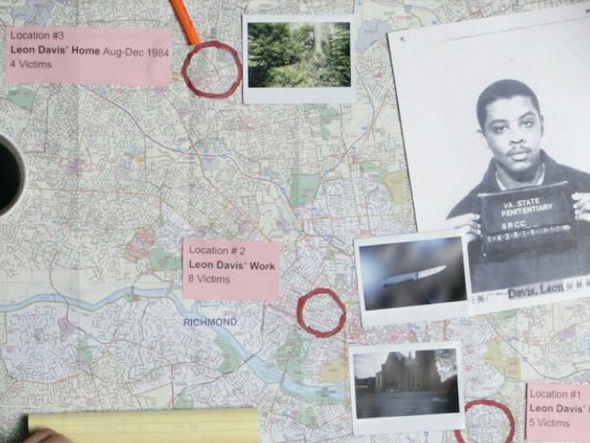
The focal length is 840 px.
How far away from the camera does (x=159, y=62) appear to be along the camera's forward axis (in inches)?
35.9

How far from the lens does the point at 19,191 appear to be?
0.81 m

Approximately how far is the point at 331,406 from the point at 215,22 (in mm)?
437

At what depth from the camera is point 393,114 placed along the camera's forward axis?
944mm

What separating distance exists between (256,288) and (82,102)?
28 centimetres

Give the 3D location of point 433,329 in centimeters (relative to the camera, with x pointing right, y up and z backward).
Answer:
(15, -12, -94)

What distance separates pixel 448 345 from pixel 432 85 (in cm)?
28

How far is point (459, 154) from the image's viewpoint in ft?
3.12

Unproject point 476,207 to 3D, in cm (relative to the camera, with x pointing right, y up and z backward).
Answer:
(19, 1, -95)

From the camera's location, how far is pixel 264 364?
3.01 ft

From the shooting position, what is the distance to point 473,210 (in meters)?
0.95

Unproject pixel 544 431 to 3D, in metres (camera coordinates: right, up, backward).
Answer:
(0.27, -0.23, -0.96)

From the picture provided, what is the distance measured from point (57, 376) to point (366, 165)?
0.41 metres

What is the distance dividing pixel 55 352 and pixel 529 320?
0.52 m

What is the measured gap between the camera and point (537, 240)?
959 mm

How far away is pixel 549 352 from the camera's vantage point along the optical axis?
0.96 metres

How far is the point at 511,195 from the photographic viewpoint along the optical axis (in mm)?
956

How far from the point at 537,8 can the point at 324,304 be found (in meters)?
0.40
